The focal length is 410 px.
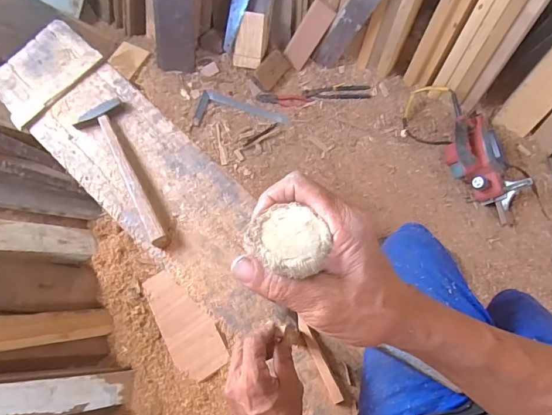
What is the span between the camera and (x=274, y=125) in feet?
4.46

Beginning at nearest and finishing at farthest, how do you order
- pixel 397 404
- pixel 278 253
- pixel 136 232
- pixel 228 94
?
pixel 278 253 → pixel 397 404 → pixel 136 232 → pixel 228 94

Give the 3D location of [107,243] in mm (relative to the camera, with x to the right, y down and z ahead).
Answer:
(-465, 104, 1171)

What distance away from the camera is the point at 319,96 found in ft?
4.55

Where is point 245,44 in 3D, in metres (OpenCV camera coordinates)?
(-0.094, -0.520, 1.369)

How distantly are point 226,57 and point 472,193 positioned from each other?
90.5cm

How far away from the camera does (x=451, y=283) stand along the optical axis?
533mm

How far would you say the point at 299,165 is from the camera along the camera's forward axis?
1324mm

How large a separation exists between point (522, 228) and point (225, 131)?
3.154 ft

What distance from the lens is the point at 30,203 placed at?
3.548 feet

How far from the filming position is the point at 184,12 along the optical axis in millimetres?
1266

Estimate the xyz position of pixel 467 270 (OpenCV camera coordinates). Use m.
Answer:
(0.570, 0.186, 1.178)

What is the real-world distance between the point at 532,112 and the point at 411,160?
0.37 metres

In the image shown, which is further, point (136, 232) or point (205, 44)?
point (205, 44)

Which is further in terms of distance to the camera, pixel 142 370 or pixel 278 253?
pixel 142 370

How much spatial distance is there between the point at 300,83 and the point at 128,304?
0.87 metres

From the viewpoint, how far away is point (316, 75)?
1402mm

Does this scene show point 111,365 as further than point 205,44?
No

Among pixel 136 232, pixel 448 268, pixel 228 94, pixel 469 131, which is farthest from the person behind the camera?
pixel 228 94

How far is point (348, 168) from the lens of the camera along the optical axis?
1.31 m

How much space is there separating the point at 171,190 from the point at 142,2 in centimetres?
99.1

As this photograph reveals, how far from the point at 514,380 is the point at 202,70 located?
134.0 centimetres

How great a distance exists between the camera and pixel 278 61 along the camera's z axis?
137.9 cm
